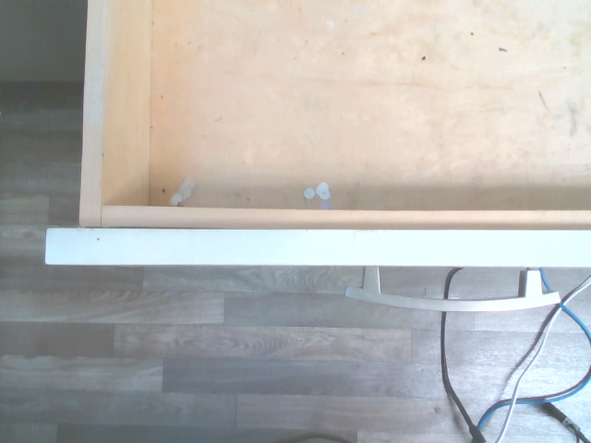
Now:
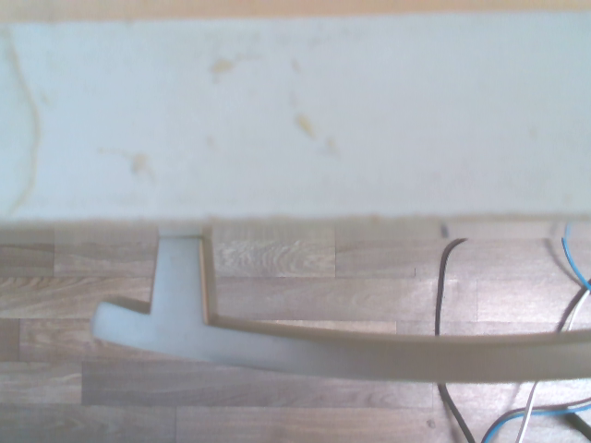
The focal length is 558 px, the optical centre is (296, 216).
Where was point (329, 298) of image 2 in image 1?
[357, 310]
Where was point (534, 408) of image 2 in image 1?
[518, 399]
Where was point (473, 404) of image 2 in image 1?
[470, 395]
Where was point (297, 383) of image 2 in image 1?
[332, 377]
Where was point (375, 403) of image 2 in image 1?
[393, 393]
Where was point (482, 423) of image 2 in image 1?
[478, 410]
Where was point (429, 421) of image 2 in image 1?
[436, 408]
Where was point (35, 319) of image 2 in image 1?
[127, 324]
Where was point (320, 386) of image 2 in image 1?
[350, 379]
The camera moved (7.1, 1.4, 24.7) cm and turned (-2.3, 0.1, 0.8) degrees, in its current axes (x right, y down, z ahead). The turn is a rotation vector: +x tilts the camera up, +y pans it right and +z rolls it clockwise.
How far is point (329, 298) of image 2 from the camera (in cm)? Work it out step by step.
In image 1: (357, 310)
Lens distortion: small
Corrected for the turn = (357, 310) rotated by (2.3, -0.1, -0.8) degrees = (357, 286)
Parallax in x = 357 - 329 = 28 px
Pixels from centre = 357 - 296 = 61 px
Depth = (focal length * move right - pixels from centre * move ahead) / parallax = (558 * 7.1 - 61 * 24.7) / 28 = (3961.8 - 1506.7) / 28 = 2455.1 / 28 = 87.7 cm
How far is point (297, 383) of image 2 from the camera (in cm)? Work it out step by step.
In image 1: (332, 377)
Lens distortion: small
Corrected for the turn = (332, 377) rotated by (2.3, -0.1, -0.8) degrees = (333, 352)
Parallax in x = 333 - 297 = 36 px
Pixels from centre = 333 - 296 = 37 px
Depth = (focal length * move right - pixels from centre * move ahead) / parallax = (558 * 7.1 - 37 * 24.7) / 36 = (3961.8 - 913.9) / 36 = 3047.9 / 36 = 84.7 cm
